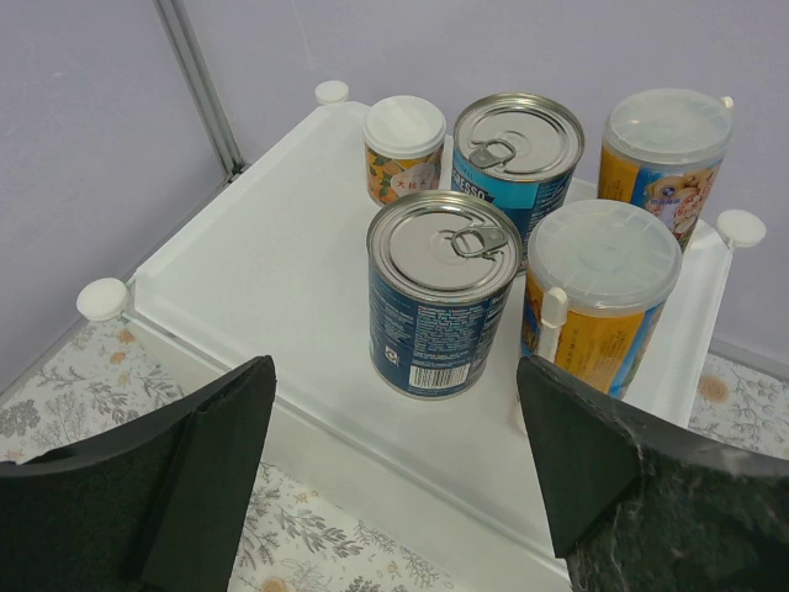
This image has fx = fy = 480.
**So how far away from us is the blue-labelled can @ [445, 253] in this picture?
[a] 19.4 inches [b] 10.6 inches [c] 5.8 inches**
[b] 10.6 inches

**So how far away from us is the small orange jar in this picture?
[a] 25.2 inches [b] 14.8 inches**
[b] 14.8 inches

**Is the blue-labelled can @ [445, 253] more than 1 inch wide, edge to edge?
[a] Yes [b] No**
[a] Yes

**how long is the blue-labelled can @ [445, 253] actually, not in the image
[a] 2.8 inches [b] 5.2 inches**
[b] 5.2 inches

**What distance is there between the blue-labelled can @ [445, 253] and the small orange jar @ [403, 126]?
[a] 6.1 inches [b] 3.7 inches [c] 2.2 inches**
[a] 6.1 inches

